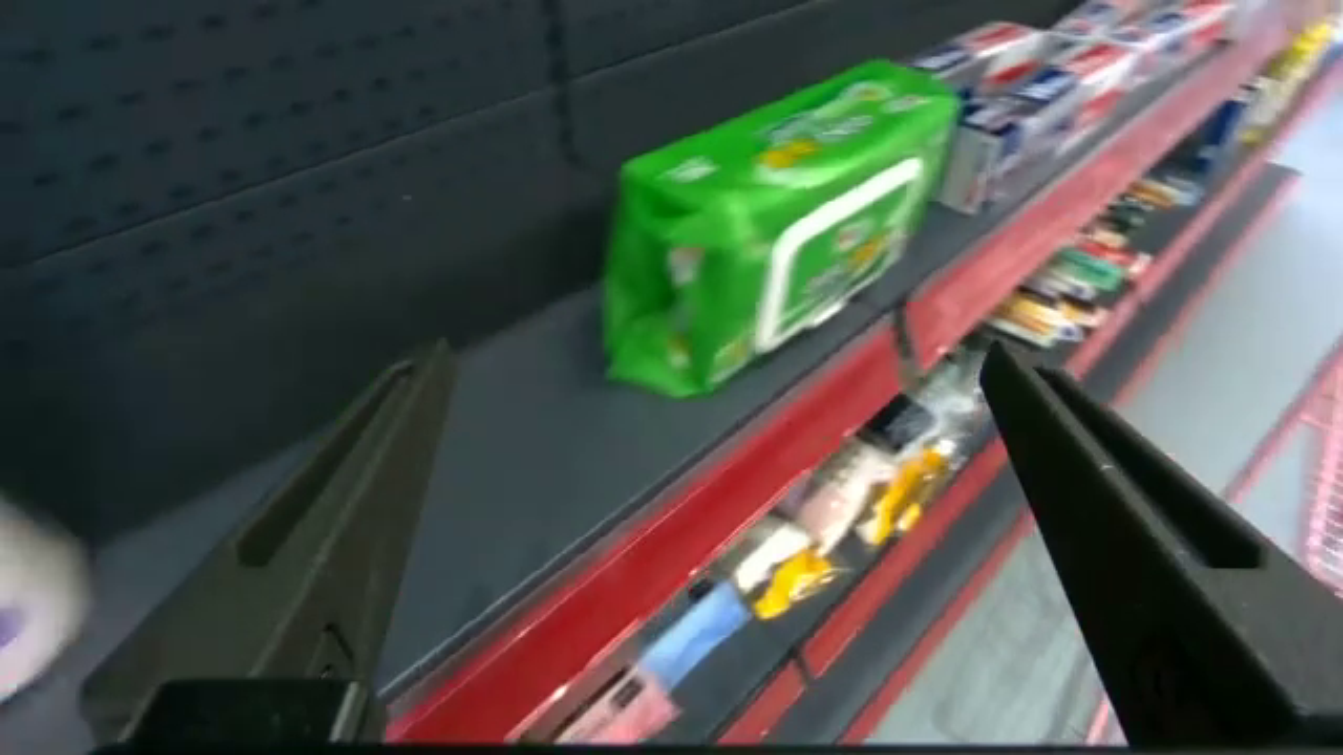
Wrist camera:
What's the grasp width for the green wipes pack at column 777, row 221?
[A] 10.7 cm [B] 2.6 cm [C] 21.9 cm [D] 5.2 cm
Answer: A
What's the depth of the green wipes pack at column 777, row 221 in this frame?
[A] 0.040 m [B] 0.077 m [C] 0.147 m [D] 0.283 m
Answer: D
